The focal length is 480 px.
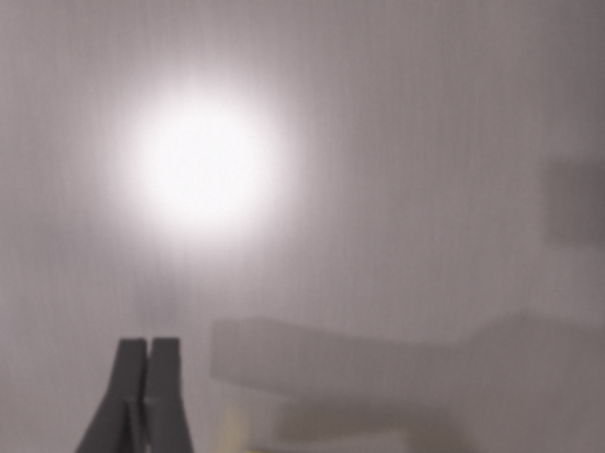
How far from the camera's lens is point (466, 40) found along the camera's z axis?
4.69 inches

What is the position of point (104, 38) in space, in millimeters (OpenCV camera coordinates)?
(-43, -43, 96)

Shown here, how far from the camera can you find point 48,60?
9.4 centimetres

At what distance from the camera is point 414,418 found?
0.487 ft

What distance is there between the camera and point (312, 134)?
0.377 ft

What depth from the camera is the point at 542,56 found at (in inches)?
4.99

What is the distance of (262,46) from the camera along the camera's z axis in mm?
106

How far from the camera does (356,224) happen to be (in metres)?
0.124

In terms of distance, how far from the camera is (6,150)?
3.80 inches

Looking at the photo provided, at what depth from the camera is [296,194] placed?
0.386 feet
